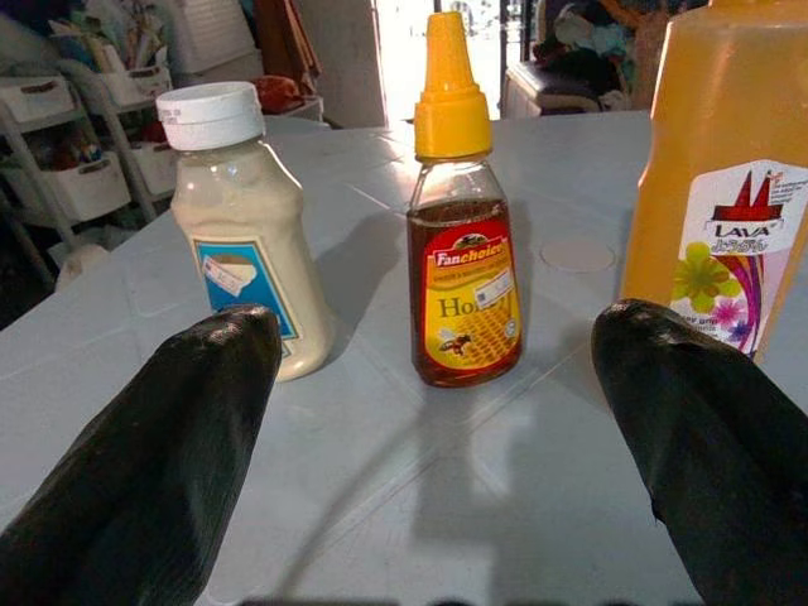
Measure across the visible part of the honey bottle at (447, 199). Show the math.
Real span ≈ 4.1 cm
Endpoints: (410, 201), (505, 197)
Apparent span = √((505 − 410)² + (201 − 197)²) = 95 px
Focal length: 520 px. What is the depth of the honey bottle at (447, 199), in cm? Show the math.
Distance from the camera = focal length × real span / apparent span = 520 × 4.1 / 95 = 22.4 cm
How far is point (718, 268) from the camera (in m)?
0.168
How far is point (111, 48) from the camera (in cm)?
145.0
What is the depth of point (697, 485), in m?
0.069
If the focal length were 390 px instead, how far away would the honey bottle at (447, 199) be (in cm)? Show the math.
Distance from the camera = focal length × real span / apparent span = 390 × 4.1 / 95 = 16.8 cm
